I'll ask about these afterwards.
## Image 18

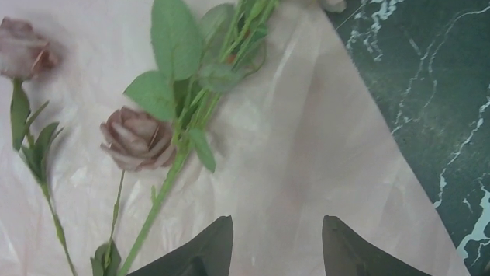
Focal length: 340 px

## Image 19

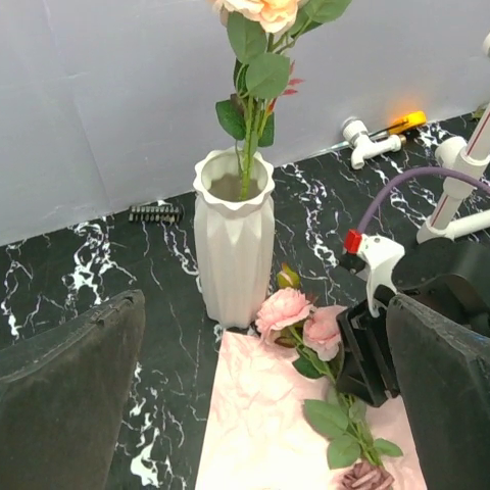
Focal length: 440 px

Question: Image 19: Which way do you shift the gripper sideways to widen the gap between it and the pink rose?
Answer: left

